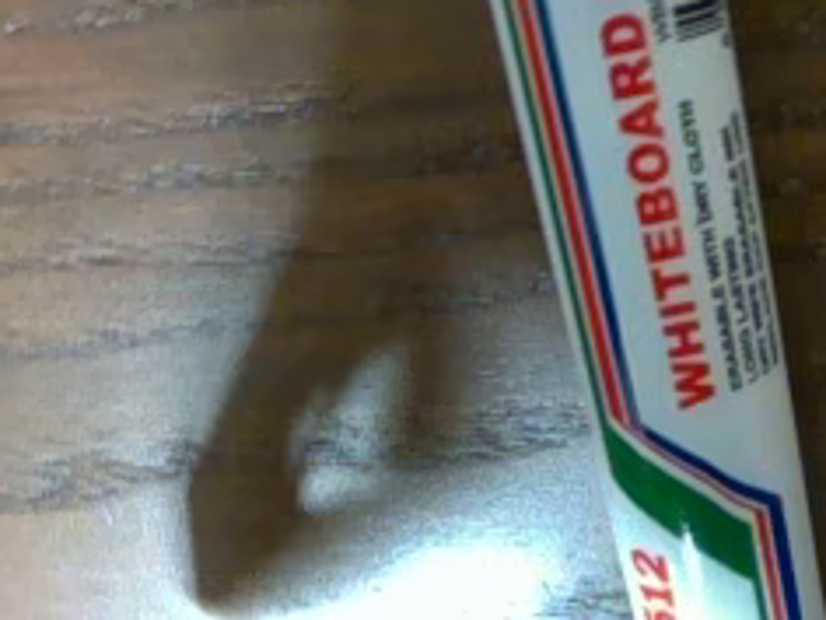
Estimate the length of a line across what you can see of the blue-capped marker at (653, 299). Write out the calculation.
Physical size ≈ 1.4 cm
Edge pixels: (567, 319), (769, 274)
Apparent size = sqrt((769 - 567)^2 + (319 - 274)^2) = 207 px
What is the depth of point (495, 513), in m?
0.101
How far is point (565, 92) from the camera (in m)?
0.072
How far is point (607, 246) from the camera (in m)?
0.075
